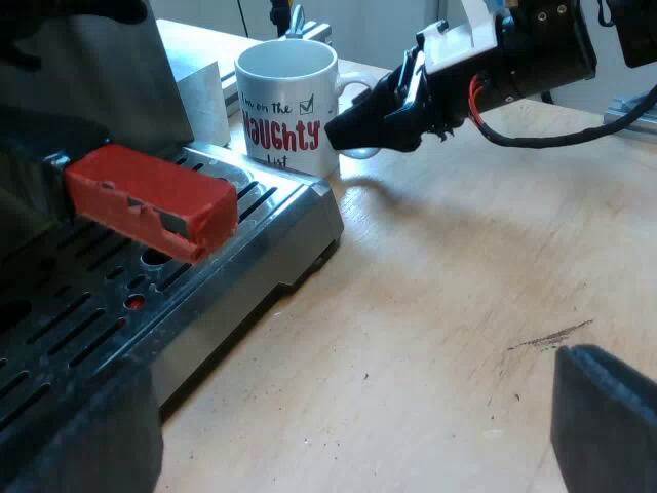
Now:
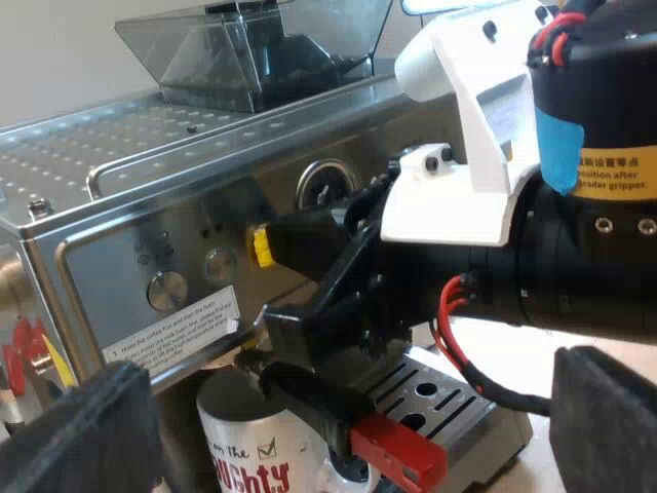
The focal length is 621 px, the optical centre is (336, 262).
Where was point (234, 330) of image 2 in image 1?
out of view
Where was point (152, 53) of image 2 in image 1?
out of view
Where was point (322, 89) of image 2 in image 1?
out of view
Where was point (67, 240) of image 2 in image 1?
out of view
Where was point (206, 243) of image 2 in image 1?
out of view
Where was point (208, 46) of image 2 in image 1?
out of view
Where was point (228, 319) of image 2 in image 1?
out of view
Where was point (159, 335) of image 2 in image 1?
out of view
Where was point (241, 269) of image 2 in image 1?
out of view
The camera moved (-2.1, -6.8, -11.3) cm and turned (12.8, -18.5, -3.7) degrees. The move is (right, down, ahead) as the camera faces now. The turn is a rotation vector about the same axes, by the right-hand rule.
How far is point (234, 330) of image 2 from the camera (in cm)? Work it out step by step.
In image 1: out of view, so can't triangulate
Depth ≈ 33.2 cm
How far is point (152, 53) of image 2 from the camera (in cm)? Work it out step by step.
In image 1: out of view, so can't triangulate
Depth ≈ 42.9 cm
